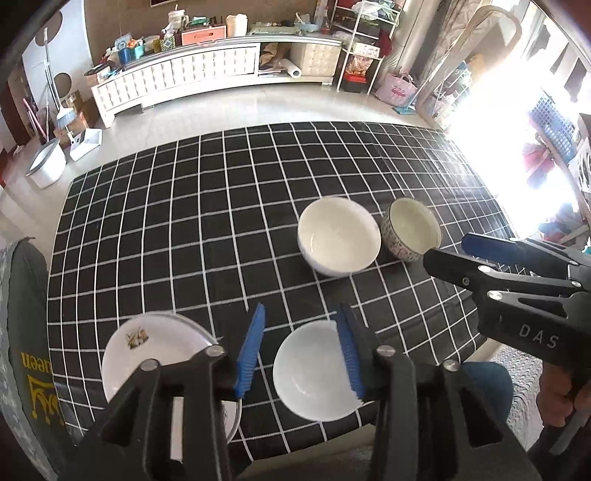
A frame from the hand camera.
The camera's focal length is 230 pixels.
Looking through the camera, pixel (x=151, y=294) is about 28.9 cm away.
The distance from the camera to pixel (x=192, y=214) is 35.5 cm.
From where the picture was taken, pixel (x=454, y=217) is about 45.3 cm away.
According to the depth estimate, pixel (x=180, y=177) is 38.5 cm from the camera.
